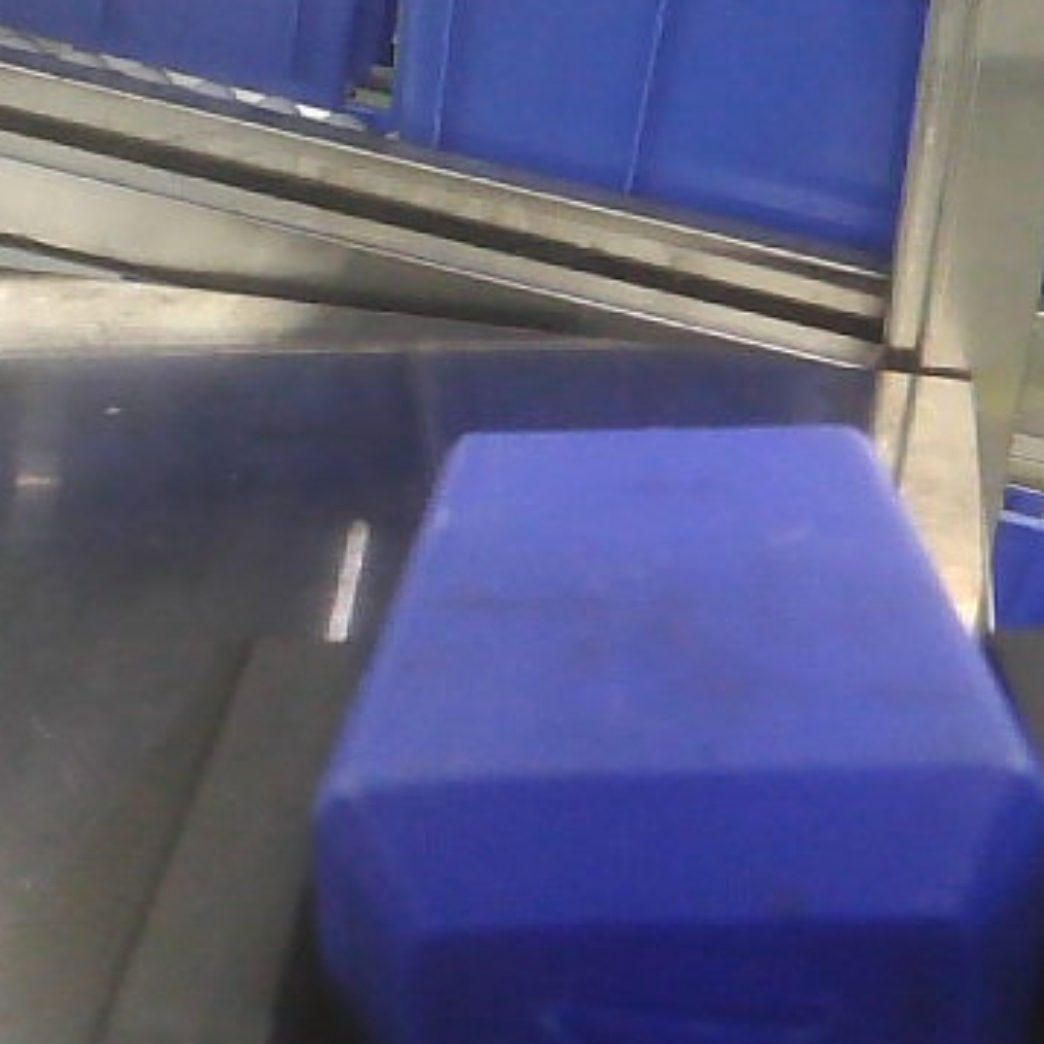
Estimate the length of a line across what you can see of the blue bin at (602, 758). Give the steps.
Actual size: about 3.8 cm
Endpoints: (336, 758), (1030, 758)
Apparent size = 1030 - 336 = 694 px
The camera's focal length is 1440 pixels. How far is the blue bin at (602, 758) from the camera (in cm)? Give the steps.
Distance from the camera = focal length * actual size / apparent size = 1440 * 3.8 / 694 = 7.9 cm
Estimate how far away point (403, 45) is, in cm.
72.9
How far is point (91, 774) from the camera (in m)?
0.425
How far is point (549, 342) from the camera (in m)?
0.690
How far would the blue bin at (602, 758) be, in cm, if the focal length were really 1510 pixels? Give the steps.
Distance from the camera = focal length * actual size / apparent size = 1510 * 3.8 / 694 = 8.3 cm
